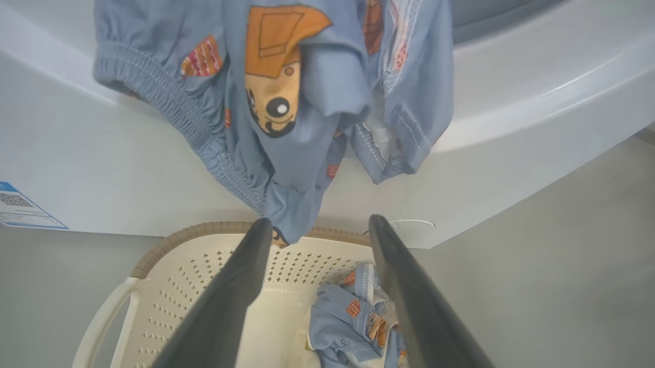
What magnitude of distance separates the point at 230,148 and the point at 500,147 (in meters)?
0.209

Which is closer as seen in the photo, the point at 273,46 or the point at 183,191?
the point at 273,46

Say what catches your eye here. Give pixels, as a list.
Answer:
- blue label [20, 207]

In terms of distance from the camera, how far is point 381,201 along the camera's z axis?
27.2 centimetres

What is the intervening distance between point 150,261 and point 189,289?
8.4cm

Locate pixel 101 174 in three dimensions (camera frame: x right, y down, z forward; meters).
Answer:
(-0.186, -0.020, 0.201)

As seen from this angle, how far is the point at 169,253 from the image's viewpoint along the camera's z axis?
216mm

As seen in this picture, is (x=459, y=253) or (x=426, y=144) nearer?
(x=426, y=144)

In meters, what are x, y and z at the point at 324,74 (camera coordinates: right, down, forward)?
(-0.001, -0.046, 0.092)

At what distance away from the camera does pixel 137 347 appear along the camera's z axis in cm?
20.0

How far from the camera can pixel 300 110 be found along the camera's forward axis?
101 millimetres

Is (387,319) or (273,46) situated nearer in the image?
(273,46)

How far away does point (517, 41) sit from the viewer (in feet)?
0.493

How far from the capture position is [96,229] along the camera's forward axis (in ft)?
0.952

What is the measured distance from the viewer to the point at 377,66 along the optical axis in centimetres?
12.4

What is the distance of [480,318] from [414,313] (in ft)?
1.590

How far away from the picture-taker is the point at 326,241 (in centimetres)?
27.5

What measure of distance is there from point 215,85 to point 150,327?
21.9cm
